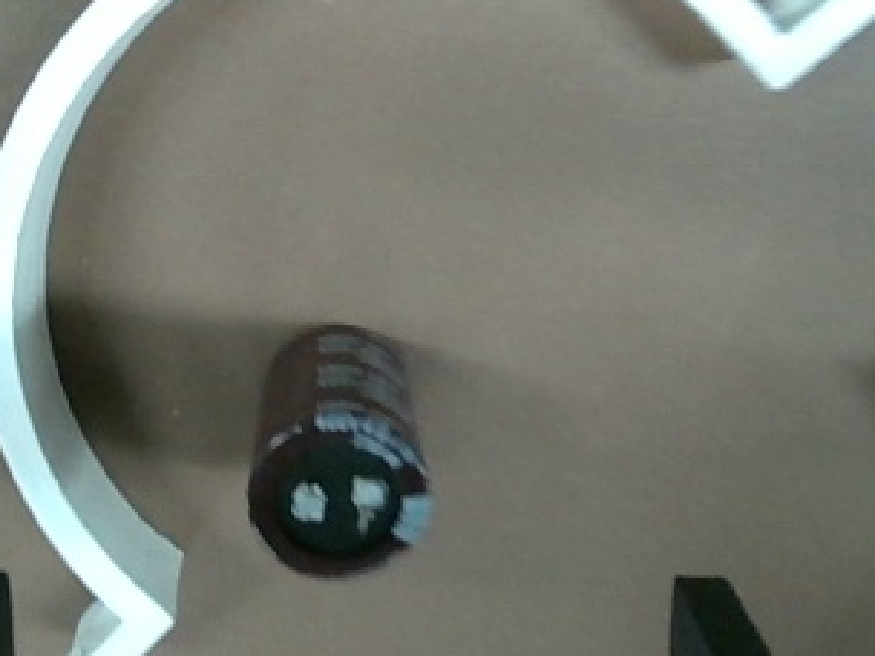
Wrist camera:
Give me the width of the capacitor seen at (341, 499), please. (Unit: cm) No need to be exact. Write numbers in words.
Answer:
three centimetres
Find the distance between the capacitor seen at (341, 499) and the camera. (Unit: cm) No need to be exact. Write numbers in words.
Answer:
eighteen centimetres
